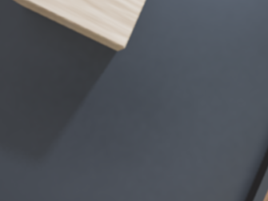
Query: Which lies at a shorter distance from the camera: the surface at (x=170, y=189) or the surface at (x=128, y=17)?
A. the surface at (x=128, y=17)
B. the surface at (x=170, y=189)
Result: A.
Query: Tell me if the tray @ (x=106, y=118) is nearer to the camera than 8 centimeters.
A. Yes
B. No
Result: B.
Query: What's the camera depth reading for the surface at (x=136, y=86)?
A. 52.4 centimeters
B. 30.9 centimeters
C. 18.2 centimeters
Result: C.
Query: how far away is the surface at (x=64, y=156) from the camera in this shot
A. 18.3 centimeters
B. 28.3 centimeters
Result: A.
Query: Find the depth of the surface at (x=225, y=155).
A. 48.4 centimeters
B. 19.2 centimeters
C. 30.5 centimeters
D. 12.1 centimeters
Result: B.
